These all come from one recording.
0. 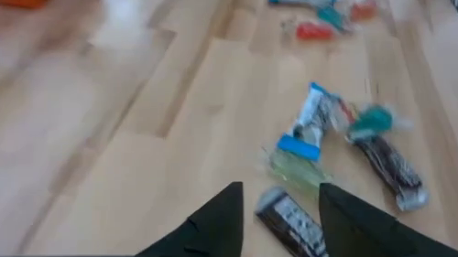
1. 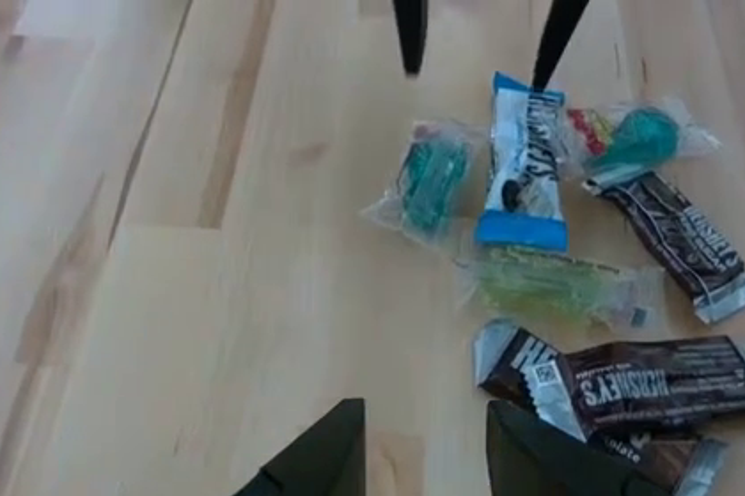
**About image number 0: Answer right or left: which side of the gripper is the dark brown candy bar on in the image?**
right

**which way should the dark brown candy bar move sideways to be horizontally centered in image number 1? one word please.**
left

